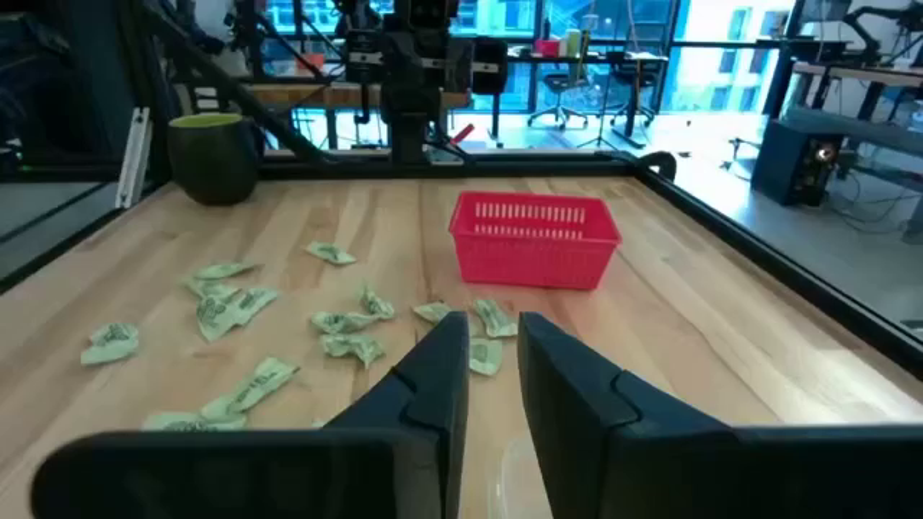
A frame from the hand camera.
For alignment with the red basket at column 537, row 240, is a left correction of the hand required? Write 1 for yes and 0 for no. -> 0
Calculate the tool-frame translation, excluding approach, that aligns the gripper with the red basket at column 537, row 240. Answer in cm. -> 5.6 centimeters to the right / 7.3 centimeters down
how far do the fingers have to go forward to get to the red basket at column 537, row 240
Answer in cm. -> approx. 28.9 centimeters
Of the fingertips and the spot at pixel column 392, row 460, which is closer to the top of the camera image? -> the fingertips
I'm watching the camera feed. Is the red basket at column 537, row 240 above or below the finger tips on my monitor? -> above
